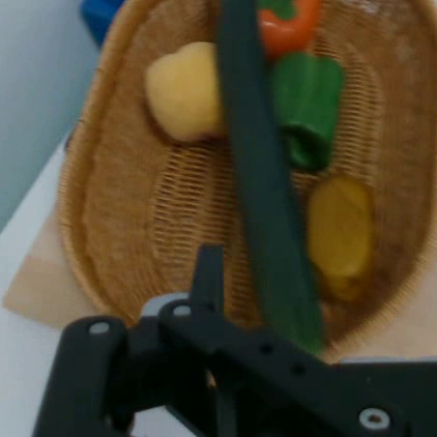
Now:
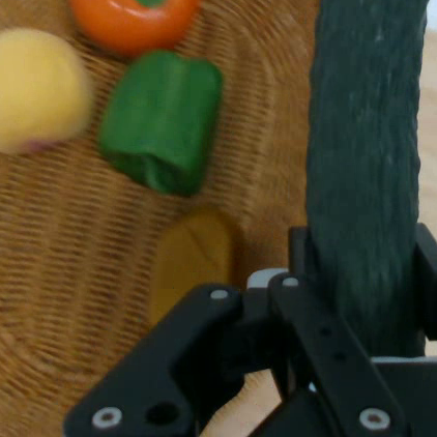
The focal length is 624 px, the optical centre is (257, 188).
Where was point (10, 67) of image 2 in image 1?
[188, 65]
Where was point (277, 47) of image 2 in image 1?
[380, 57]
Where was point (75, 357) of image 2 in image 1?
[233, 303]
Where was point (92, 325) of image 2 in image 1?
[245, 277]
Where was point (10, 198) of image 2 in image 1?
[170, 180]
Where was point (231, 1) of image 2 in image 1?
[339, 24]
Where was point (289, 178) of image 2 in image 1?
[402, 155]
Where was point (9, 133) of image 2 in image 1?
[185, 116]
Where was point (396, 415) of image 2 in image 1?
on the gripper
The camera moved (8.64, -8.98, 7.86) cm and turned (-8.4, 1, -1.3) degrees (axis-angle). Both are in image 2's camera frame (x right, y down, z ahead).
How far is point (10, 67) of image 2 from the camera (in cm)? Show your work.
In image 1: (188, 65)
Lens distortion: small
With the camera's turn undone = (188, 65) rotated by (8.4, -1, 1.3) degrees = (178, -36)
Shift in x = 178 - 10 = 168 px
Pixels from centre = 178 - 257 = -79 px
Depth = (focal length * move right - pixels from centre * move ahead) / shift = (624 * 8.64 - (-79) * 7.86) / 168 = (5391.36 - (-620.94)) / 168 = 6012.3 / 168 = 35.8 cm
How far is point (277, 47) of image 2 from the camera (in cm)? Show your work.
In image 1: (380, 57)
Lens distortion: small
With the camera's turn undone = (380, 57) rotated by (8.4, -1, 1.3) degrees = (378, -39)
Shift in x = 378 - 277 = 101 px
Pixels from centre = 378 - 257 = 121 px
Depth = (focal length * move right - pixels from centre * move ahead) / shift = (624 * 8.64 - 121 * 7.86) / 101 = (5391.36 - 951.06) / 101 = 4440.3 / 101 = 44.0 cm
